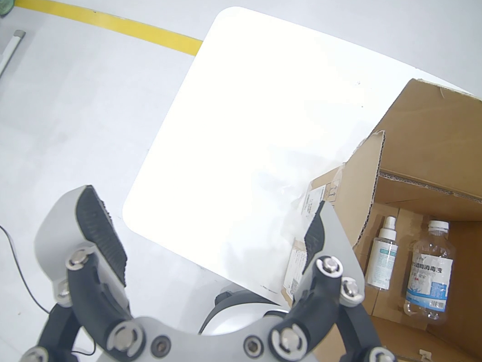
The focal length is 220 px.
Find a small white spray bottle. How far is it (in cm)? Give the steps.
Location: (383, 254)
Edges: (375, 287), (391, 216)
Span in pixels = √((391 − 375)² + (287 − 216)²) = 73 px
Real span ≈ 13.6 cm
Distance = focal length × real span ÷ span in pixels = 220 × 13.6 ÷ 73 = 41.0 cm
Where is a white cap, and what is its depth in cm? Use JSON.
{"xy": [438, 226], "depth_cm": 37.0}
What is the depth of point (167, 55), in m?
1.18
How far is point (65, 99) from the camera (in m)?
1.21
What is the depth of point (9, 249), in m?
1.14
